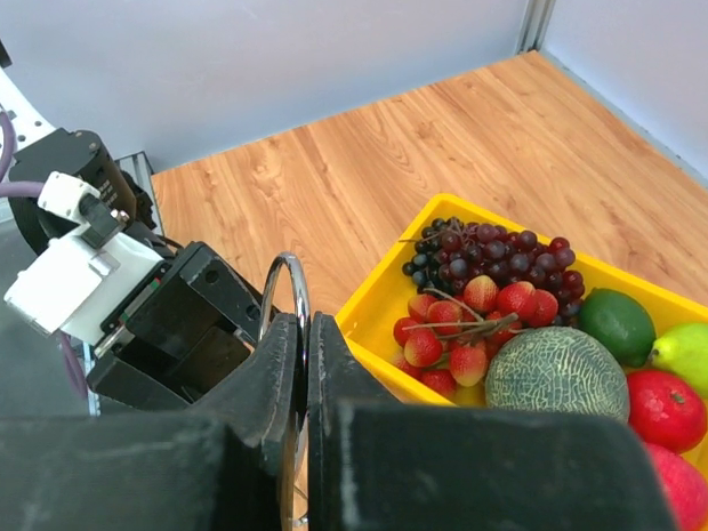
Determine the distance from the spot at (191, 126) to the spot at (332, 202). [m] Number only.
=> 0.282
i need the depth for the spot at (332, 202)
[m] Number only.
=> 0.709
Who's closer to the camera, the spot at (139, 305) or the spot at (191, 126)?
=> spot at (139, 305)
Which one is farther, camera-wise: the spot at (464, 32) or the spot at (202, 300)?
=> spot at (464, 32)
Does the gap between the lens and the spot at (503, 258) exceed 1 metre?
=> No.
